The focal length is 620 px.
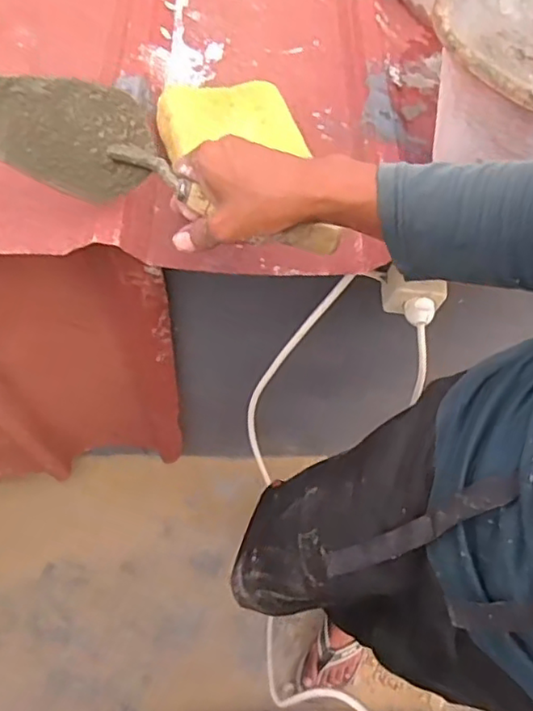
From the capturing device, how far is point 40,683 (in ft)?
3.78

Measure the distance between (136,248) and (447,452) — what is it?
32.1 centimetres

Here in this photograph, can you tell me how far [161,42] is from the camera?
2.330 ft

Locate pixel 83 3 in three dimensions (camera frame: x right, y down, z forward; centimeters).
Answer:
(-20.4, -39.8, 74.2)

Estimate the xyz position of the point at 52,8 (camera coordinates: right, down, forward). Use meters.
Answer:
(-0.235, -0.387, 0.735)

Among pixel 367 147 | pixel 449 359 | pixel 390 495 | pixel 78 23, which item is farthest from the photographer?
pixel 449 359

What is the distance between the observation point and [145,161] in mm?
512

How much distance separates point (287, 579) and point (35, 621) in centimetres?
74.9

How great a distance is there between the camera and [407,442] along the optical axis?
58.6cm

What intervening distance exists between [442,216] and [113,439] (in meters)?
0.94

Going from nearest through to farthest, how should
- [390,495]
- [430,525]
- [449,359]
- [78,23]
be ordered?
[430,525], [390,495], [78,23], [449,359]

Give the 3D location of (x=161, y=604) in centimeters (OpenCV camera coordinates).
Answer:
(-21.1, 51.0, 126.2)

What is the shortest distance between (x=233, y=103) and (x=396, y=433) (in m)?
0.37

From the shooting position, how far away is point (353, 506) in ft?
1.90

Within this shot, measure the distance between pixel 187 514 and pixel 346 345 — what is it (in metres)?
0.60

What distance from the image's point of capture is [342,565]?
1.976 feet

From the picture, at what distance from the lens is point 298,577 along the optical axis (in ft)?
2.13

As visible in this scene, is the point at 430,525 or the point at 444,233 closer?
the point at 444,233

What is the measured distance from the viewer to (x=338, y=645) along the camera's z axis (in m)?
1.20

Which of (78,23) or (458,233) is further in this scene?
(78,23)

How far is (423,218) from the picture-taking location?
41.8 centimetres

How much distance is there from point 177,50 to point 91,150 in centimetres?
28.8

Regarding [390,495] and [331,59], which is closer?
[390,495]
